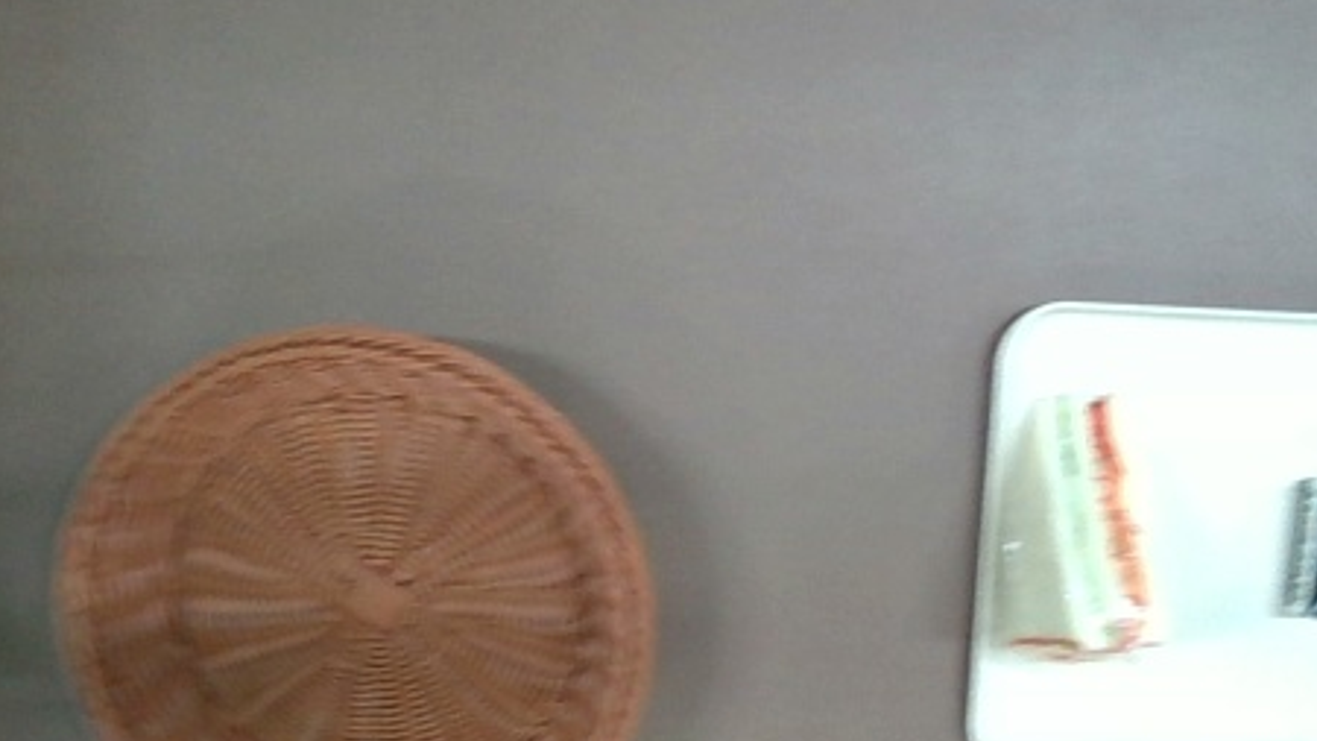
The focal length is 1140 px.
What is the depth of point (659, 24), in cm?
57.0
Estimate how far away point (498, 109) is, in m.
0.57
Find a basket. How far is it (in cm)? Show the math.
Position in the image: (358, 598)
Endpoints: (88, 714), (624, 508)
Span in the image = sqrt((624 - 88)^2 + (714 - 508)^2) = 574 px
Actual span: about 29.0 cm
Depth = focal length * actual span / span in the image = 1140 * 29.0 / 574 = 57.6 cm
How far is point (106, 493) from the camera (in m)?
0.56
